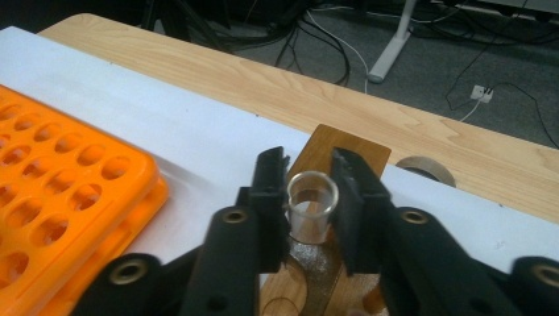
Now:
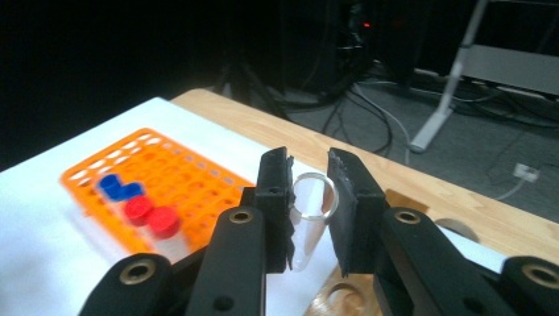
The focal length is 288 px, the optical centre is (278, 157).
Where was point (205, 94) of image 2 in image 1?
[91, 20]
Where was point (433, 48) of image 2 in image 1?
out of view
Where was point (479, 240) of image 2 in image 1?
[455, 181]
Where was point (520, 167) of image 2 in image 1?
[476, 89]
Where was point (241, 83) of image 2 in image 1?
[175, 18]
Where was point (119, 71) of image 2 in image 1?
out of view
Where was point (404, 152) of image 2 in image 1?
[362, 83]
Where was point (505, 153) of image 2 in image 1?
[463, 75]
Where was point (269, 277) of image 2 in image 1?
hidden
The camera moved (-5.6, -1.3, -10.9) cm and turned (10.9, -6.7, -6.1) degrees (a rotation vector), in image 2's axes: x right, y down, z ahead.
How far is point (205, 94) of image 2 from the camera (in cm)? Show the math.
In image 1: (91, 20)
Lens distortion: small
Without the rotation = (91, 20) rotated by (-10.9, 6.7, 6.1) degrees = (157, 74)
Disparity in x = 157 - 205 = -48 px
Pixels from centre = 157 - 278 = -121 px
Depth = (focal length * move right - pixels from centre * move ahead) / disparity = (288 * (-5.6) - (-121) * (-10.9)) / (-48) = (-1612.8 - 1318.9) / (-48) = -2931.7 / (-48) = 61.1 cm
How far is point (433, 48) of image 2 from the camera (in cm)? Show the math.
In image 1: out of view, so can't triangulate
Depth ≈ 184.5 cm
